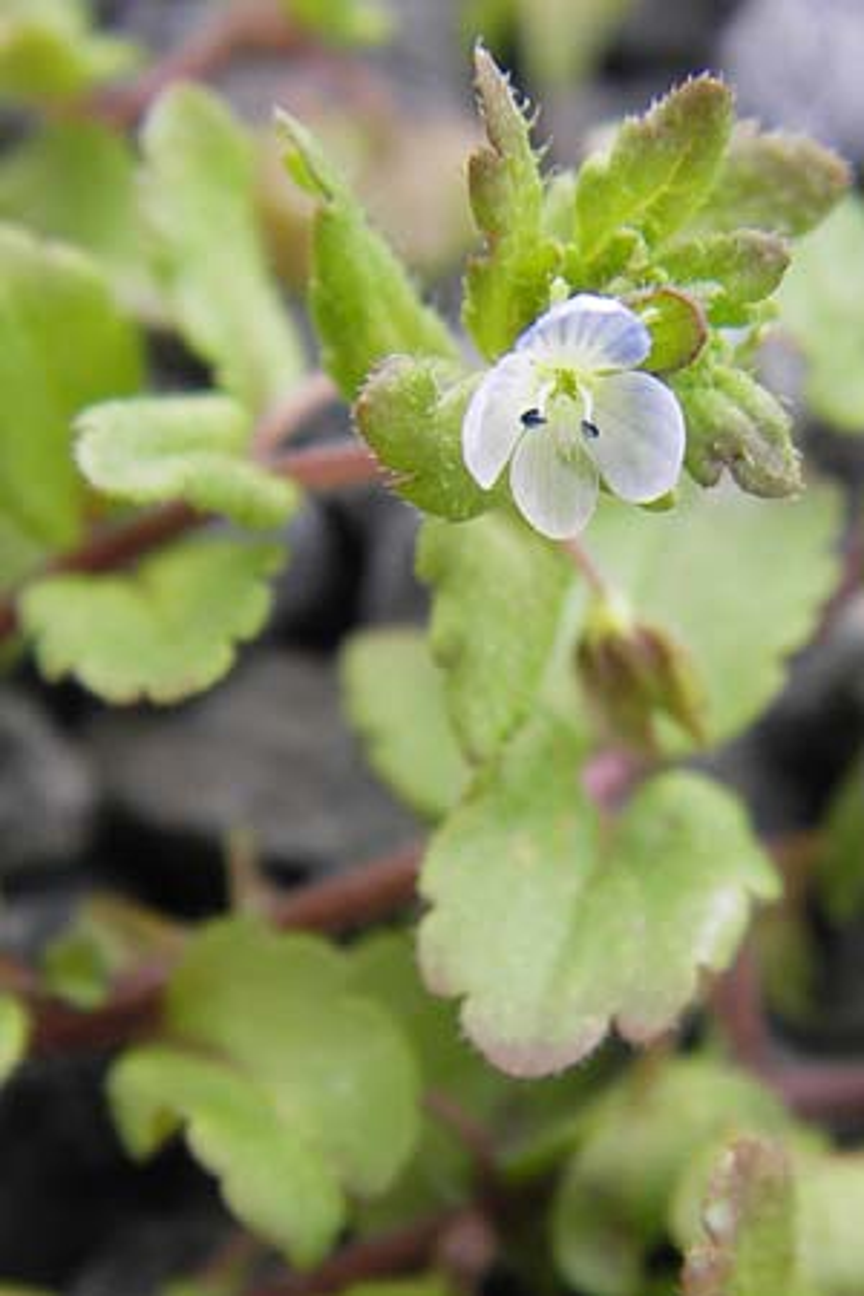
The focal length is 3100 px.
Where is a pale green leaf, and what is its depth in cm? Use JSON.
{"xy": [583, 905], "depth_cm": 9.3}
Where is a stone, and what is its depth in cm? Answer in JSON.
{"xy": [249, 773], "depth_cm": 11.4}
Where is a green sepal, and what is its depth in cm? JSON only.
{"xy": [505, 220], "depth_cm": 8.3}
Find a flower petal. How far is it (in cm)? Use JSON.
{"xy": [496, 419], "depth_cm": 8.0}
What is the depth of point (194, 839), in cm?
11.2
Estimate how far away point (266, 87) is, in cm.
14.0
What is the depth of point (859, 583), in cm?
11.4
